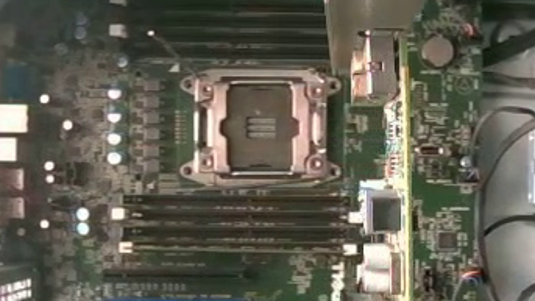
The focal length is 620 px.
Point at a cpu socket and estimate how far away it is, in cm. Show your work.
Pixel: (259, 117)
Opposite edges: (194, 127), (325, 127)
Size in pixels = 325 − 194 = 131 px
True size ≈ 8.3 cm
Distance from the camera = focal length × true size / size in pixels = 620 × 8.3 / 131 = 39.3 cm
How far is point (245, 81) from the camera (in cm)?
39.3
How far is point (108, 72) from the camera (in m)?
0.392
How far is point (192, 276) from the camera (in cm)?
39.6
